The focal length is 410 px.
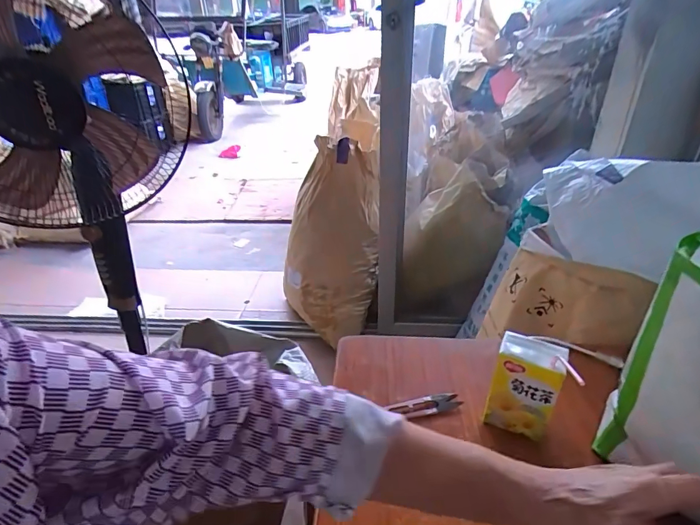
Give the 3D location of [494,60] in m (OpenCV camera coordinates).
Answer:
(0.727, -1.016, 2.063)

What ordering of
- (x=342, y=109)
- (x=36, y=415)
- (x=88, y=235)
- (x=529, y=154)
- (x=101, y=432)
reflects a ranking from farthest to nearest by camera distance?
1. (x=342, y=109)
2. (x=529, y=154)
3. (x=88, y=235)
4. (x=101, y=432)
5. (x=36, y=415)

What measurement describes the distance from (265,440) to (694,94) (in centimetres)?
149.6

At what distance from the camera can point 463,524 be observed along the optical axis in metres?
0.39

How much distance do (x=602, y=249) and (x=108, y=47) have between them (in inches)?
32.62

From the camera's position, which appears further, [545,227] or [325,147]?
[325,147]

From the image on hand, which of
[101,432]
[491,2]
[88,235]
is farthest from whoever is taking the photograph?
[491,2]

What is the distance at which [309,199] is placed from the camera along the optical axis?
1.34m

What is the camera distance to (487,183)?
1.30 meters

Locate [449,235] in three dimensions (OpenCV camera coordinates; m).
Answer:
(0.324, -0.089, 1.342)

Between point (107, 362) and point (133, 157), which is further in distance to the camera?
point (133, 157)

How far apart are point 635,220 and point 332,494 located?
2.070 ft

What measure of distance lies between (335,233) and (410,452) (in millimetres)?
1043

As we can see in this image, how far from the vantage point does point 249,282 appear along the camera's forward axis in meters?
1.82

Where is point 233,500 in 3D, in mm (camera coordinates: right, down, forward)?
(-80, 163, 282)

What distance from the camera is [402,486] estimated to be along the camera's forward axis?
30.4 cm

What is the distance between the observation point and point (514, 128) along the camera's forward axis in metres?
1.63

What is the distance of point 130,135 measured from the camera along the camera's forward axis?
2.199 ft

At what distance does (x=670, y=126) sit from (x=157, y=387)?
1.56 metres

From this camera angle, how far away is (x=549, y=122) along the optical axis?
155.1cm

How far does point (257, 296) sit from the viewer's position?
175.0 centimetres

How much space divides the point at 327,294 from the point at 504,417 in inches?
36.56

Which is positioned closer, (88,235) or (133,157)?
(133,157)
